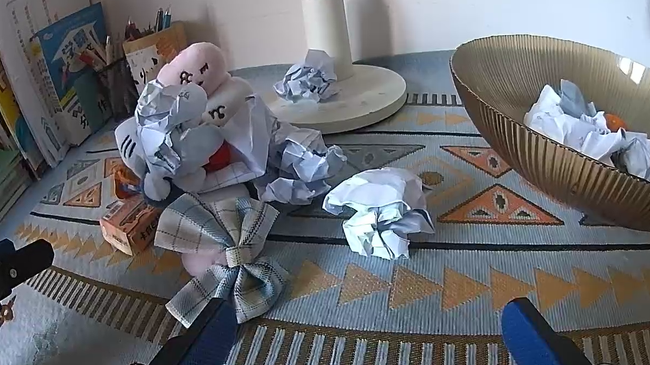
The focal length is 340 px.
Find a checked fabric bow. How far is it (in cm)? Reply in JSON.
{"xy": [225, 251], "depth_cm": 16.9}
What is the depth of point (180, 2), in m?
0.36
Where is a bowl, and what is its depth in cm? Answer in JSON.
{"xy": [597, 181], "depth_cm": 13.6}
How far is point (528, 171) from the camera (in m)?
0.18
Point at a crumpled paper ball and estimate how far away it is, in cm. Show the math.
Position in the image: (380, 211)
Edges: (357, 173), (408, 248)
Size in pixels = sqrt((408 - 357)**2 + (248 - 173)**2) = 91 px
Real size ~ 5.0 cm
Depth = focal length * real size / size in pixels = 340 * 5.0 / 91 = 18.7 cm
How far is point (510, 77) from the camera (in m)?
0.29
